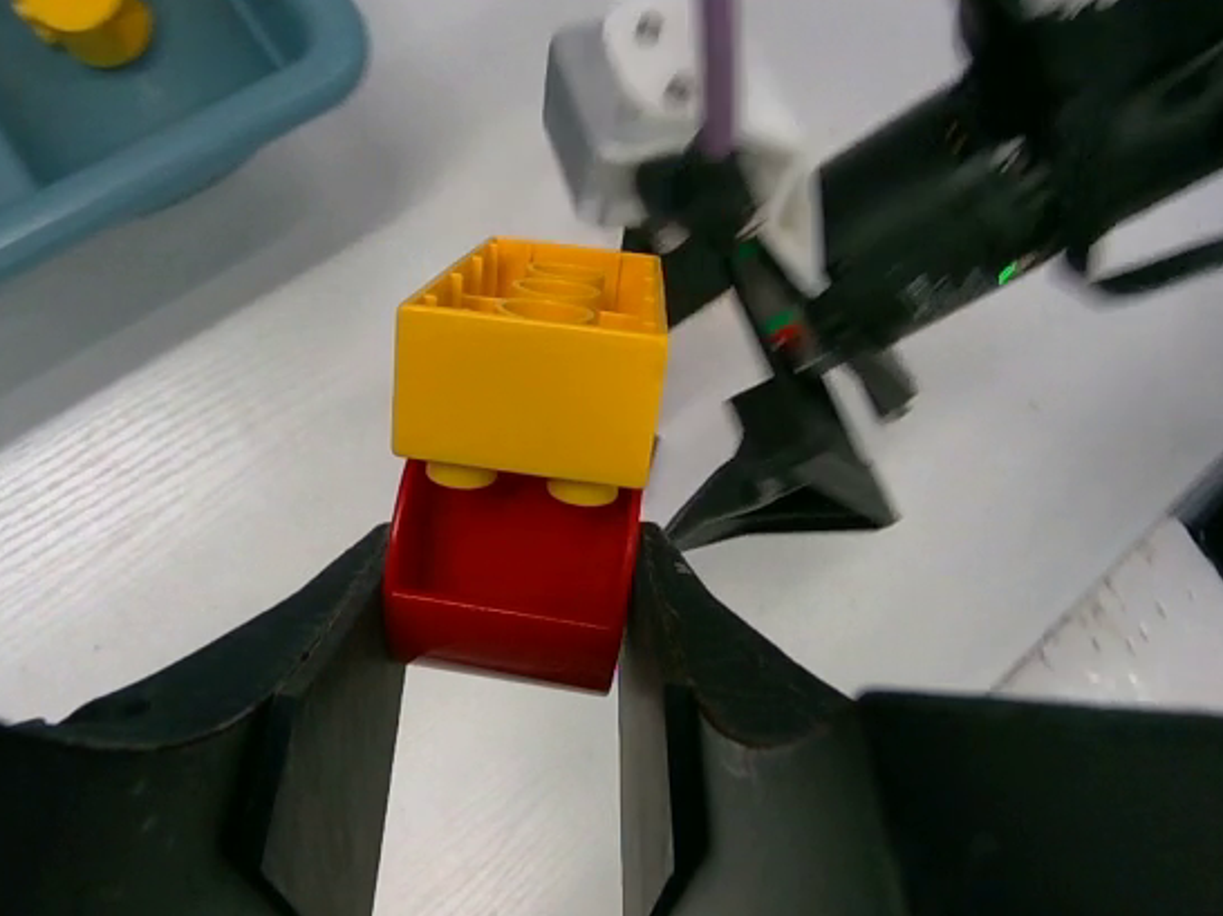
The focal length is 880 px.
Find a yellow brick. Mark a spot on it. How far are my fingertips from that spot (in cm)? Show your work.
Where the fingertips would meet: pixel (500, 546), depth ≈ 14.9 cm
Yellow brick: pixel (529, 370), depth ≈ 10.1 cm
Forward = object depth − fingertip depth = 10.1 − 14.9 = -4.8 cm
Right of the fingertips ≈ 0.5 cm
Down from the fingertips ≈ -2.6 cm
Straight-line distance = √(forward² + right² + down²) = √((-4.8)² + 0.5² + (-2.6)²) = 5.5 cm
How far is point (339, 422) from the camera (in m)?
0.379
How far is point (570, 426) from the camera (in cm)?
10.3
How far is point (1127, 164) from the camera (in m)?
0.207
